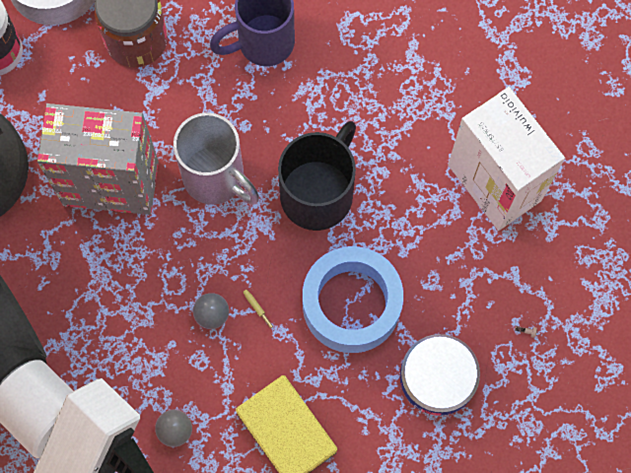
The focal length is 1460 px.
how far away is the mug at (317,178) from the box at (504,158)
[A] 0.25 m [B] 0.53 m [C] 2.37 m [D] 1.12 m
[A] 0.25 m
Distance of the box at (504,158) from the lens?
[A] 2.96 m [B] 1.50 m
[B] 1.50 m
Please report the distance between the lens and the sponge at (286,429).
[A] 7.48 m [B] 1.56 m [C] 0.72 m [D] 3.42 m
[B] 1.56 m
depth from camera for the mug at (317,178)
[A] 1.66 m [B] 0.79 m [C] 3.47 m
[A] 1.66 m
Quick check: how far is the spot at pixel (332,329) from the sponge at (286,429)?
[A] 0.03 m [B] 0.12 m [C] 0.08 m [D] 0.05 m
[B] 0.12 m
Depth to the spot at pixel (196,166), please.
[A] 1.66 m [B] 2.62 m [C] 6.49 m [D] 4.12 m
[A] 1.66 m
